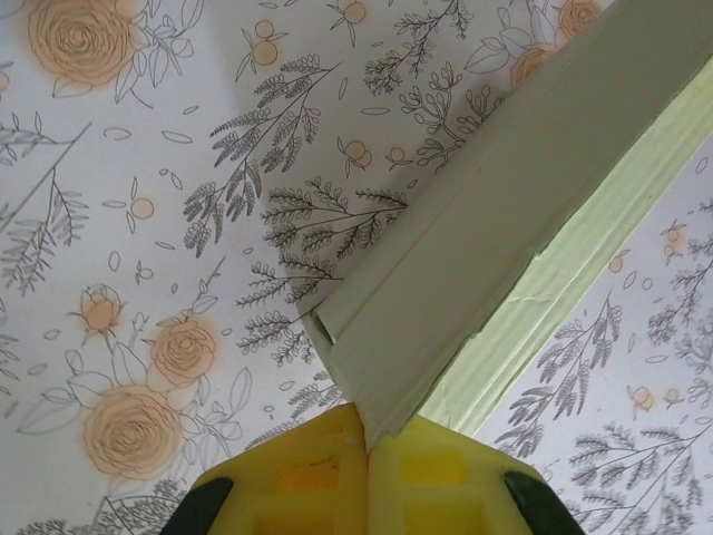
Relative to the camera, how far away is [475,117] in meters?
0.22

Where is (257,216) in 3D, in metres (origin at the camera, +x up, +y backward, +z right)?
(0.023, -0.198, -0.047)

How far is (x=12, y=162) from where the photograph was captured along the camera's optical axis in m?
0.18

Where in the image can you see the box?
(500, 222)

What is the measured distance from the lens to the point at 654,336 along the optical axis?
237 mm

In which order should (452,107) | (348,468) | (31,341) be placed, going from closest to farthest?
(348,468)
(31,341)
(452,107)

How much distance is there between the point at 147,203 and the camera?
0.622 feet

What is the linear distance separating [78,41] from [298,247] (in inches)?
5.05

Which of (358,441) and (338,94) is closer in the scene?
(358,441)

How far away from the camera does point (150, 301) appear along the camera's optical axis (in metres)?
0.19

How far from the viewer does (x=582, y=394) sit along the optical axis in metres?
0.23

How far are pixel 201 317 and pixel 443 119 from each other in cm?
14.9

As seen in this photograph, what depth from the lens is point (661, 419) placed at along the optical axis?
0.24 metres

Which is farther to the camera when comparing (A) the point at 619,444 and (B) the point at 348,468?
(A) the point at 619,444

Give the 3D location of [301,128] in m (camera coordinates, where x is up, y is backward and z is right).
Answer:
(0.065, -0.202, -0.027)

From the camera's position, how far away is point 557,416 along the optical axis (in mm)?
227

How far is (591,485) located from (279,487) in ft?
0.75

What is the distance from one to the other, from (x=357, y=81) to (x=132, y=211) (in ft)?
0.39
